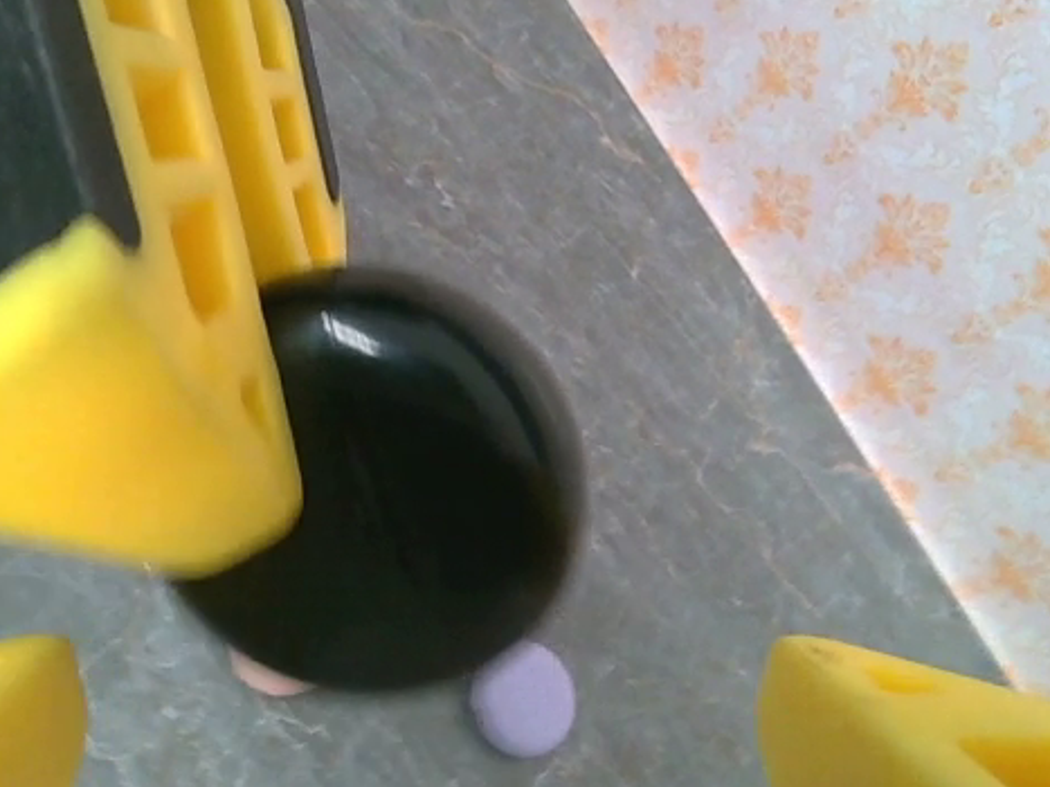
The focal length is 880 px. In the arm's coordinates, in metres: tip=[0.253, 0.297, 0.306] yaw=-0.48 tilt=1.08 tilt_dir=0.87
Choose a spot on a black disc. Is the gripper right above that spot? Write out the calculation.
Black disc: at (423, 558)
Where the gripper would land: (424, 678)
Error right in the picture ≈ -0.005 m
Error up in the picture ≈ 0.009 m
Picture right, in the arm's axes = (cos(yaw), sin(yaw)) = (cos(-0.48), sin(-0.48)) = (0.887, -0.462)
Picture up, in the arm's axes = (-sin(yaw), cos(yaw)) = (0.462, 0.887)
Move = error right × picture right + error up × picture up = -0.005 × (0.887, -0.462) + 0.009 × (0.462, 0.887) = (0.000, 0.010) m
Goal = tip + move = (0.253, 0.297) + (0.000, 0.010) = (0.253, 0.307) m
Length of the move = √(0.000² + 0.010²) = 0.010 m
Lined up (within 0.02 m)? 0.010 < 0.02, so yes
